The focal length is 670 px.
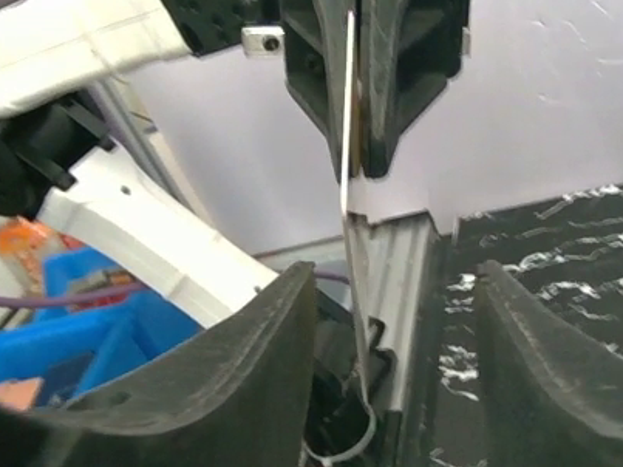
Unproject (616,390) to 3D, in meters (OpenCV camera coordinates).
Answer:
(0.035, 0.018, 0.074)

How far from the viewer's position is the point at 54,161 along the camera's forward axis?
0.48 metres

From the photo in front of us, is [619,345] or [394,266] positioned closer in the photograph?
[619,345]

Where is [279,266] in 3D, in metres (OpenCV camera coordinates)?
(-0.039, 0.042, 0.887)

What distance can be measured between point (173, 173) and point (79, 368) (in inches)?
10.37

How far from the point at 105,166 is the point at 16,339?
35.2 centimetres

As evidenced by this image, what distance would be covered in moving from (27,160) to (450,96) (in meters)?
0.43

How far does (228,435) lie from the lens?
0.08 meters

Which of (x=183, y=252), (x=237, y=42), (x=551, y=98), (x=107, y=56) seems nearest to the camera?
(x=237, y=42)

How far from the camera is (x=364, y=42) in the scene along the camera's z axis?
170mm

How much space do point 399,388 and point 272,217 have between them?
0.33 metres

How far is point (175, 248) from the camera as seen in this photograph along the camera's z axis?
503mm

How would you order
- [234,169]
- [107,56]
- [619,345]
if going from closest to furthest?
1. [107,56]
2. [619,345]
3. [234,169]

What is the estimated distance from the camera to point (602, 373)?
0.08 m

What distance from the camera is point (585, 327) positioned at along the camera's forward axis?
1.928ft

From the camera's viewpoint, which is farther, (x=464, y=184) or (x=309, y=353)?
(x=464, y=184)

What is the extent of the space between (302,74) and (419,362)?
1.548ft

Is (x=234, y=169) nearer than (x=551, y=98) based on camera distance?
No

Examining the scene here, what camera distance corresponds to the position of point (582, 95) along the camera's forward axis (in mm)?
679

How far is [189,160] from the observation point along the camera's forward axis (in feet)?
2.82

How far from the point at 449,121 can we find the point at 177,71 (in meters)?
0.32

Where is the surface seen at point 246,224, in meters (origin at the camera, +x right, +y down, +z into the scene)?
(-0.082, -0.013, 0.908)

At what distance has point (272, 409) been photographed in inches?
3.89
